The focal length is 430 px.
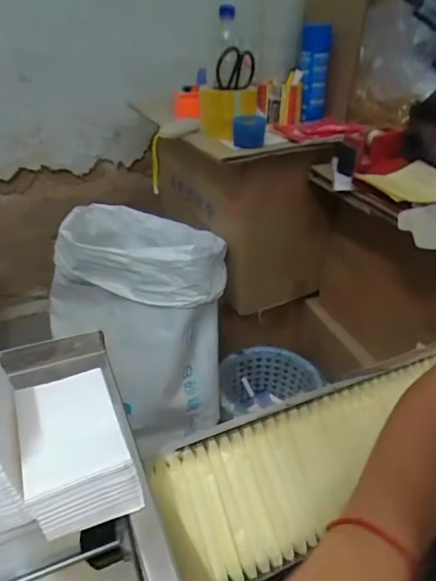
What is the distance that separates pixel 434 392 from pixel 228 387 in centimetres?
86.9

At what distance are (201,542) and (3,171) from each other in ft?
4.382

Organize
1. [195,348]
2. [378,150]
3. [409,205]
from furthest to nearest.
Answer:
[195,348]
[378,150]
[409,205]

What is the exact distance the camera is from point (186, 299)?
815mm

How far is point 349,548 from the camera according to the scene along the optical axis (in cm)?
23.8

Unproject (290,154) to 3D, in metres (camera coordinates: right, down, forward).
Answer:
(0.140, -0.265, 0.838)

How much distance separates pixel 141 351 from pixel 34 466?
57.5 cm

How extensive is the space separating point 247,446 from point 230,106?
69.2 centimetres

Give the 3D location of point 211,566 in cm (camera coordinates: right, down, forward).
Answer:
(-0.6, 23.7, 36.9)

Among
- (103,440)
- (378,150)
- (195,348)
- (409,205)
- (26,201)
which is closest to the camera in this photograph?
(103,440)

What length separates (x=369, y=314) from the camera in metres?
1.014

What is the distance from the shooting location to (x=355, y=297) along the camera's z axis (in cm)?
103.8

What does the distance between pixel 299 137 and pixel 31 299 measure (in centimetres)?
120.9

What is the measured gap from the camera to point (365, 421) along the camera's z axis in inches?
17.95

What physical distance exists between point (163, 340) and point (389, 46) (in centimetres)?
76.7

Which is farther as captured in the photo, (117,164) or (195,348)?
(117,164)

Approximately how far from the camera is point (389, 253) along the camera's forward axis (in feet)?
2.699

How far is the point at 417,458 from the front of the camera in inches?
12.50

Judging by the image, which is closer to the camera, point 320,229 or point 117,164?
point 320,229

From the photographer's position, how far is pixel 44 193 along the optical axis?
1447 mm

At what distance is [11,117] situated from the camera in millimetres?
1220

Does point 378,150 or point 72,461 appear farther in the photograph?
point 378,150

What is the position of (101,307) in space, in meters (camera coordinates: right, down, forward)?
(-0.243, 0.036, 0.897)
